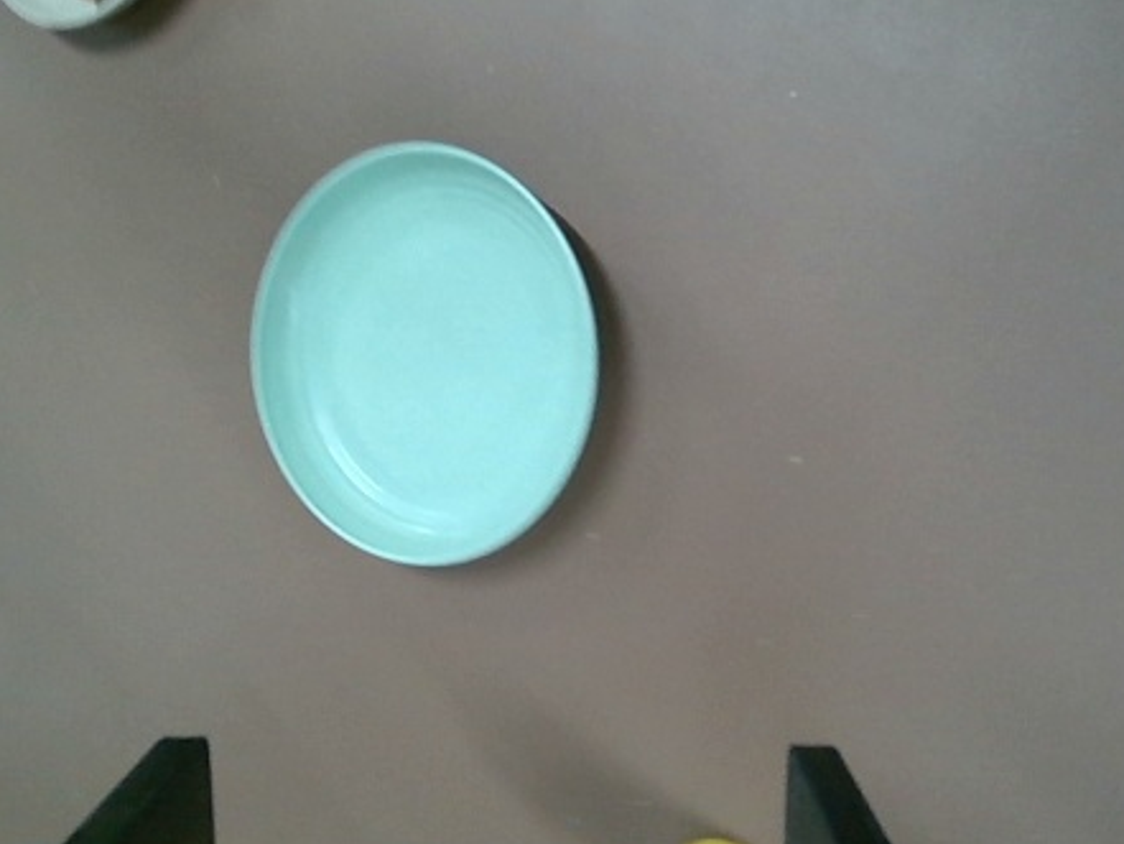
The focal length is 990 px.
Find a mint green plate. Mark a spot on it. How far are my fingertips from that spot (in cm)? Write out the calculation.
Where the fingertips would meet: pixel (506, 766), depth ≈ 16.4 cm
Mint green plate: pixel (426, 353), depth ≈ 48.8 cm
Forward = object depth - fingertip depth = 48.8 - 16.4 = 32.4 cm
Right of the fingertips ≈ -6.1 cm
Down from the fingertips ≈ -8.6 cm
Distance = √(forward² + right² + down²) = √(32.4² + (-6.1)² + (-8.6)²) = 34.1 cm
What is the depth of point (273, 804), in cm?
56.4
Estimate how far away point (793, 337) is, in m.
0.41
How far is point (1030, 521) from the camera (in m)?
0.37
